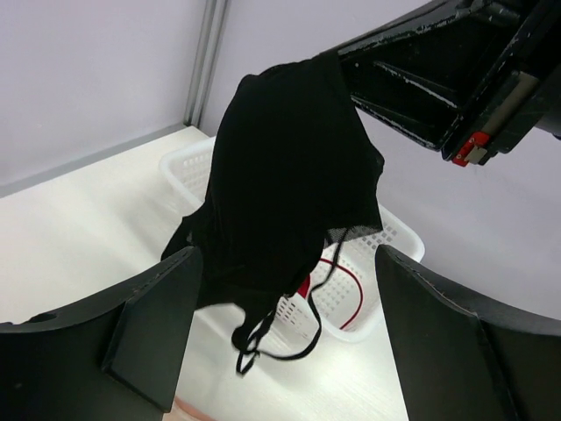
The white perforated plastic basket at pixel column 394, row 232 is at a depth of 539mm.
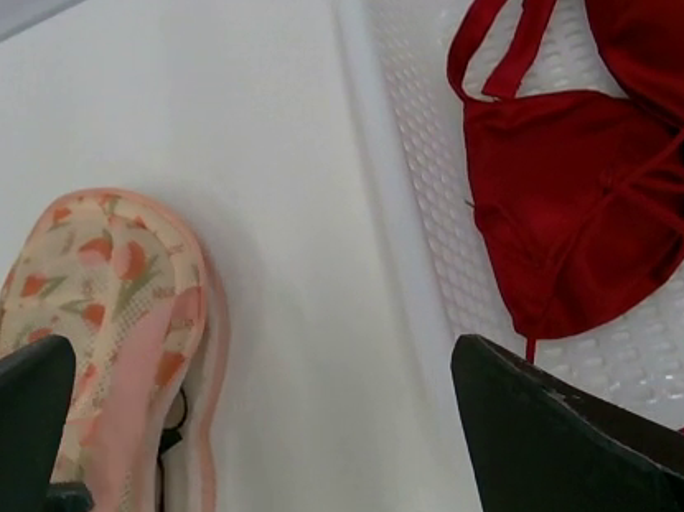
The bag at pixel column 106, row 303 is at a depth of 376mm.
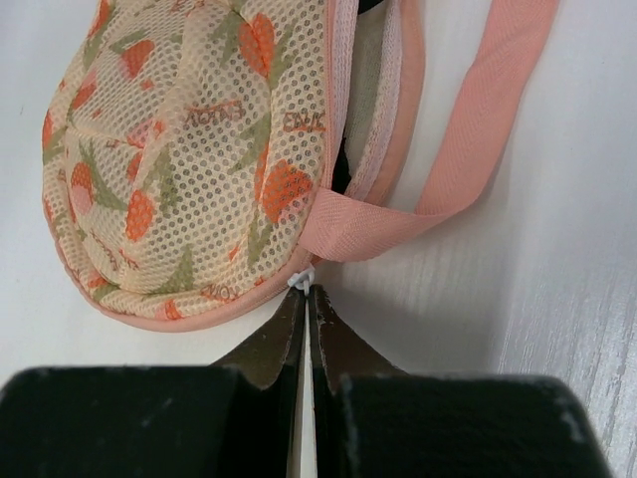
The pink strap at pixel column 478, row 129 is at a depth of 135mm.
